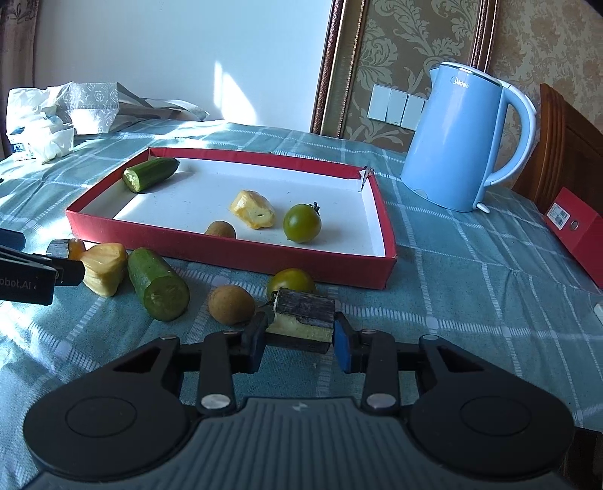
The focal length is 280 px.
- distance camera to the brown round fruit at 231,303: 17.7cm
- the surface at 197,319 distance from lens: 18.8cm
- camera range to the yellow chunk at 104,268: 17.8cm
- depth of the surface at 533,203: 56.8cm
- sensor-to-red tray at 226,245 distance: 21.1cm
